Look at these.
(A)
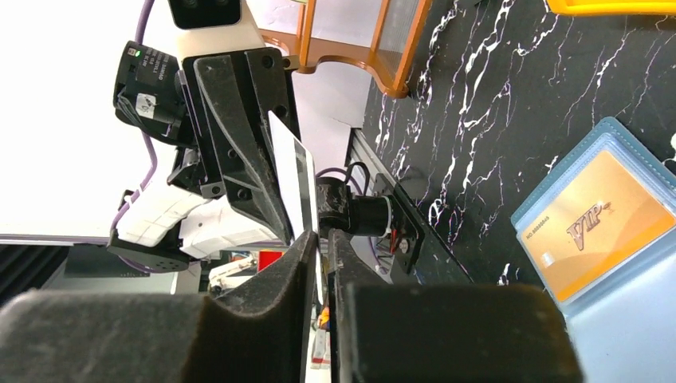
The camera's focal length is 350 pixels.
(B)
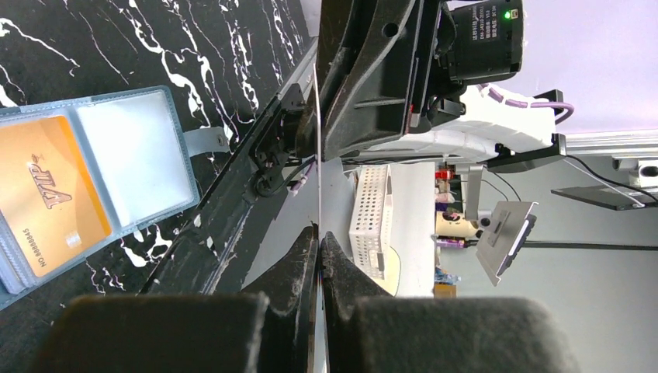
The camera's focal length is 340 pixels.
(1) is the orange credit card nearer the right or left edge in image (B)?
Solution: left
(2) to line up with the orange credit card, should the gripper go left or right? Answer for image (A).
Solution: right
